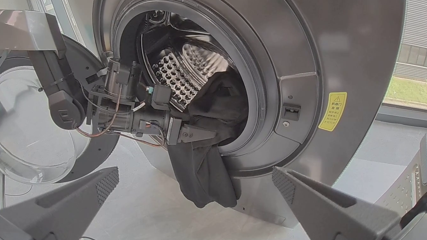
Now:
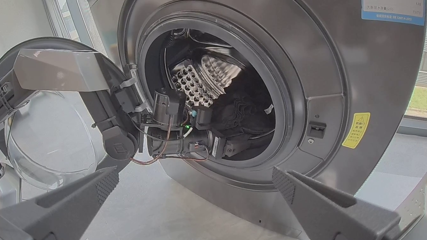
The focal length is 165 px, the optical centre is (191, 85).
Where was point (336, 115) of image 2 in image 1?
[310, 95]
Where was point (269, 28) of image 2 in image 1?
[238, 6]
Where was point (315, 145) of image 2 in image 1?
[291, 128]
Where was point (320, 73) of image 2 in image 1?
[291, 51]
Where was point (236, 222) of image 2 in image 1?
[220, 210]
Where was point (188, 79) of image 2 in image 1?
[169, 68]
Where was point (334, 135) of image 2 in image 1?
[309, 117]
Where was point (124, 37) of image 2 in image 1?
[99, 24]
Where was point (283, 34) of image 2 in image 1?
[252, 11]
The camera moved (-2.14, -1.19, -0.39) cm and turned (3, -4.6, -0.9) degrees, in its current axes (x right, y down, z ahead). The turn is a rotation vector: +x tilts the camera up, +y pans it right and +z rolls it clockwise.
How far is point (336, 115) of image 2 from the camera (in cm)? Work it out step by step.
Same point in image 1: (310, 95)
Lens distortion: too large to triangulate
Estimated depth ≈ 14.9 cm
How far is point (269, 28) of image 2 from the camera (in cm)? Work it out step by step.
Same point in image 1: (238, 6)
Lens distortion: too large to triangulate
Estimated depth ≈ 15.9 cm
